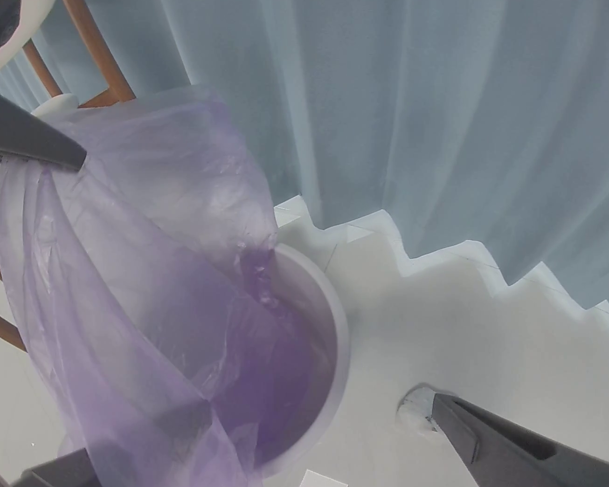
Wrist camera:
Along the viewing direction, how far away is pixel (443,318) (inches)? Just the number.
15.1
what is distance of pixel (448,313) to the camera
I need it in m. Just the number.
0.386
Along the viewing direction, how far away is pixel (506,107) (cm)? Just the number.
21.0
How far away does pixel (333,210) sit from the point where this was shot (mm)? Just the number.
457
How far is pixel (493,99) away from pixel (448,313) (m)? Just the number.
0.352
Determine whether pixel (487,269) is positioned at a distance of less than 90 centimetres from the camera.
yes
